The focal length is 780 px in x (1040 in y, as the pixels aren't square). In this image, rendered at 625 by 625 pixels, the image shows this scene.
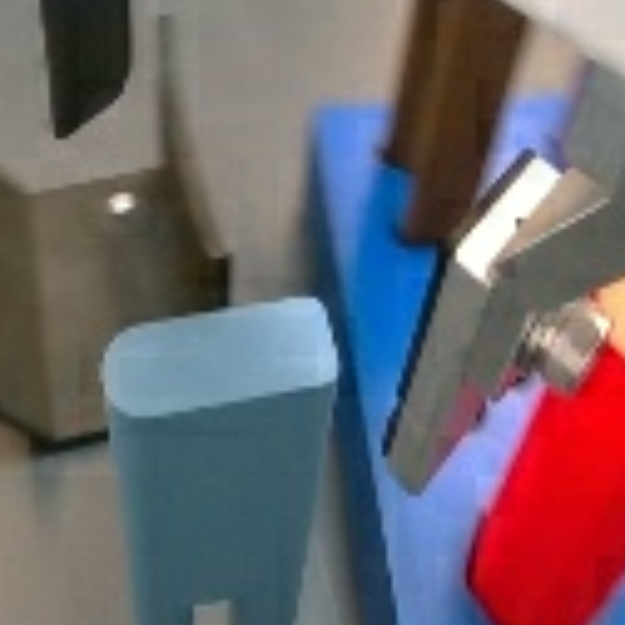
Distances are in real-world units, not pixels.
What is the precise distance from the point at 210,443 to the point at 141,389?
1.9 centimetres

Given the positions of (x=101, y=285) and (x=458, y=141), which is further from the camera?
(x=101, y=285)

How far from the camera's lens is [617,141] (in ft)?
0.311

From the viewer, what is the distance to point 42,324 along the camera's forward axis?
0.351m

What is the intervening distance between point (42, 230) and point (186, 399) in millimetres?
244

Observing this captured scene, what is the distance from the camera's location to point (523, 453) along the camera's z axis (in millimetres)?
234

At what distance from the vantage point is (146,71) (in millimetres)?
463

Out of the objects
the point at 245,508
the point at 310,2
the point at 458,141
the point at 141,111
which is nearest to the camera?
the point at 245,508

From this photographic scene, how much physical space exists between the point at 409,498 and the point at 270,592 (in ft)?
0.228

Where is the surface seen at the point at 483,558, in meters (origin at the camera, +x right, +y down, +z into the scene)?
(0.055, 0.060, 0.258)

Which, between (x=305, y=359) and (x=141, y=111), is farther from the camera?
(x=141, y=111)

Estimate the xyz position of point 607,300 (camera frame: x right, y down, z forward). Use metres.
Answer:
(0.068, -0.002, 0.195)

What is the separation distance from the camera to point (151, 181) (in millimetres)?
407

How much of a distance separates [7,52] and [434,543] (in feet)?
1.129

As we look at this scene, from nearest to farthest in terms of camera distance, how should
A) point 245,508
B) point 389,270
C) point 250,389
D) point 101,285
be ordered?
point 250,389
point 245,508
point 389,270
point 101,285

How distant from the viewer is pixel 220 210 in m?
0.412

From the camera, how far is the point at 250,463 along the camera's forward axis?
0.184 metres

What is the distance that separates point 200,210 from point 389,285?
0.081 metres

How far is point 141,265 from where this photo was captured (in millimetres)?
377

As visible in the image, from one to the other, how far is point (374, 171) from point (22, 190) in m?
0.177

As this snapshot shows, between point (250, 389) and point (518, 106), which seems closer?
point (250, 389)

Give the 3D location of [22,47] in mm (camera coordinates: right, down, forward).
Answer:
(-177, -122, 464)

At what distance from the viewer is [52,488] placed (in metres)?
0.318
